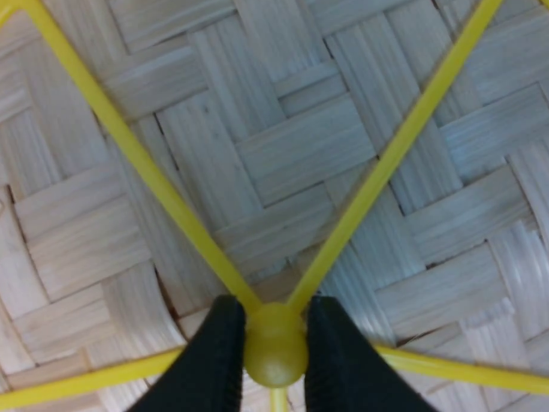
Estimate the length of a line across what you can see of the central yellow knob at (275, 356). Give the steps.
Real size ≈ 1.8 cm
Opposite edges: (275, 303), (275, 387)
Size in the image = 387 − 303 = 84 px
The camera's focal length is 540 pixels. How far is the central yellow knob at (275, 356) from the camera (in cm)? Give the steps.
Depth = focal length × real size / size in the image = 540 × 1.8 / 84 = 11.6 cm
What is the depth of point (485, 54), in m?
0.13
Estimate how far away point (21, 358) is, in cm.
13.0
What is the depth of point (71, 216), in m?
0.13
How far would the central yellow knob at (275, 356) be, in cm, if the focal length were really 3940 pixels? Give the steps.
Depth = focal length × real size / size in the image = 3940 × 1.8 / 84 = 84.4 cm
